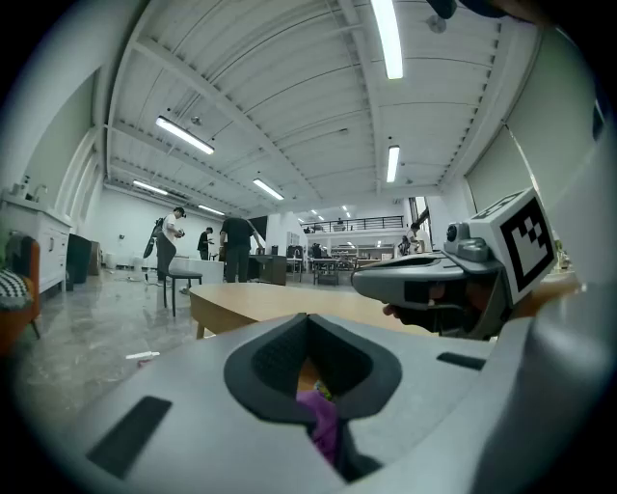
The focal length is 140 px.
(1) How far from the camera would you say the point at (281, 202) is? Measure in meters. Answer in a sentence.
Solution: The point at (281, 202) lies at roughly 5.2 m from the camera.
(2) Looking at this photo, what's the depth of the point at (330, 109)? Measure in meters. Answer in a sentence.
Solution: The point at (330, 109) lies at roughly 1.8 m from the camera.
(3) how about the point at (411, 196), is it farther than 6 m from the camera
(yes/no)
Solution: no
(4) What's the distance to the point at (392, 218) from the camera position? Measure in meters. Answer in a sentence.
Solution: The range from the camera to the point at (392, 218) is 5.0 m.
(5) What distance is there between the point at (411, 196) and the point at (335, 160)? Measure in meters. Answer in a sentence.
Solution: The actual distance between the point at (411, 196) and the point at (335, 160) is close to 2.6 m.
